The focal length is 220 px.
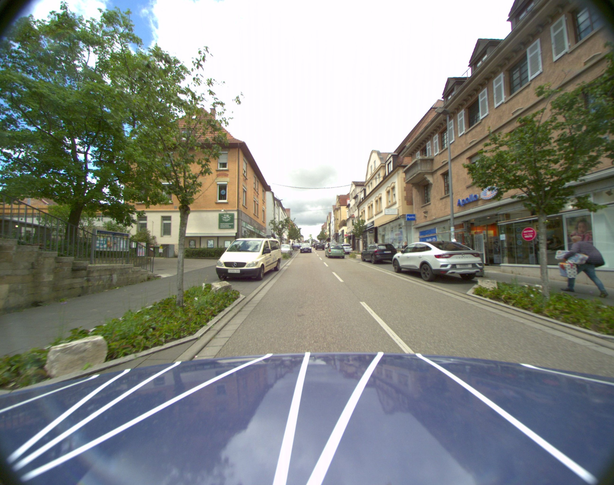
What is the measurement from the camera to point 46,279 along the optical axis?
17.4ft

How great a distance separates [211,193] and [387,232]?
20212mm

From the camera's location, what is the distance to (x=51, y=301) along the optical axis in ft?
17.7

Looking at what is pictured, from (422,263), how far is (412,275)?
271 cm

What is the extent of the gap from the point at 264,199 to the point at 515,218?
28865 millimetres

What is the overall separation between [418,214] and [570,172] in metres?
13.4

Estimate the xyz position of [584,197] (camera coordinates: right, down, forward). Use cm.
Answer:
(911, -157, 712)

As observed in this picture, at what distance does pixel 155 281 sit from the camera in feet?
29.9

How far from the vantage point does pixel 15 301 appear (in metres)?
4.75

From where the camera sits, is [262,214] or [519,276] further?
[262,214]

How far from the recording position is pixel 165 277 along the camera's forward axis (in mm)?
10165

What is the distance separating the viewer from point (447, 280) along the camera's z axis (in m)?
9.18

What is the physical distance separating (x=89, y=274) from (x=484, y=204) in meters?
16.5

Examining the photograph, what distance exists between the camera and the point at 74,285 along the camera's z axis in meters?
5.96

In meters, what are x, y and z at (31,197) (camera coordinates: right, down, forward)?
(-11.79, -2.01, 9.17)

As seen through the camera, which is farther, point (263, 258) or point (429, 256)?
point (263, 258)

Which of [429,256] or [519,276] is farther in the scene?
[519,276]

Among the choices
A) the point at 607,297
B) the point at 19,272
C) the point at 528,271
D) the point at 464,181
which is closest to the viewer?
the point at 19,272

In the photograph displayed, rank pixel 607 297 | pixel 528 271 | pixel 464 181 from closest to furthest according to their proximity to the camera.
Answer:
pixel 607 297 → pixel 528 271 → pixel 464 181

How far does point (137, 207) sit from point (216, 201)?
756 cm

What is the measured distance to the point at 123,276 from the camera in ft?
24.7

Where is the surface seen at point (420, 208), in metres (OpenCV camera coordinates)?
(9.06, -2.92, 17.36)

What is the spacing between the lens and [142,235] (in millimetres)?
19330
